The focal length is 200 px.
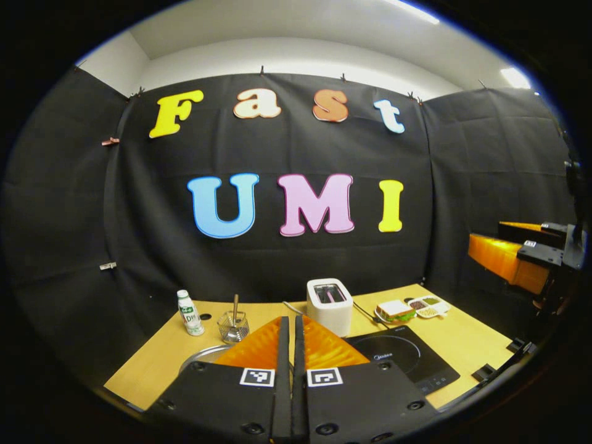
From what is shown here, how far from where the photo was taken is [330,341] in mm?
96

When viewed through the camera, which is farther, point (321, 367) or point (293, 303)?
point (293, 303)

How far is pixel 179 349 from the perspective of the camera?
0.419m

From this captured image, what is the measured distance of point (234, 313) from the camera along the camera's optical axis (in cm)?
57.2

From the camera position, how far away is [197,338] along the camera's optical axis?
0.504m

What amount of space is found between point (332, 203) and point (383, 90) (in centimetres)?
99.5

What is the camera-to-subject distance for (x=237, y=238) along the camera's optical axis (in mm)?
880

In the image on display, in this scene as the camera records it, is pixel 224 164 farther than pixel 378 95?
No

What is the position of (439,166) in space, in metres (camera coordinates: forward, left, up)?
(0.954, -0.893, 0.400)

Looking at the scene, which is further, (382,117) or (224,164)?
(382,117)

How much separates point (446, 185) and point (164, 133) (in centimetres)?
159.8

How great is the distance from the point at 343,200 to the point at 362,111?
0.616 m

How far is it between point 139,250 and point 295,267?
801 mm

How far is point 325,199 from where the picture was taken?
0.930 metres

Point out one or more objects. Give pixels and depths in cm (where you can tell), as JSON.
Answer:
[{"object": "white toaster", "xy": [330, 297], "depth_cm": 56.8}, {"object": "black induction cooktop", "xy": [404, 357]}, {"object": "steel pot", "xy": [200, 355]}, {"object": "spoon", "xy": [234, 327], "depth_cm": 50.2}, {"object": "sandwich", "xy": [393, 310], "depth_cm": 56.1}, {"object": "small bottle", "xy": [187, 312], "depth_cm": 50.6}]

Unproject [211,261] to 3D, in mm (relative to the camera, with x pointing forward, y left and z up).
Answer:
(862, 394, -210)

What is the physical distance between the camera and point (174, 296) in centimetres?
80.7

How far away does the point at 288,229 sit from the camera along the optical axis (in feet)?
3.015
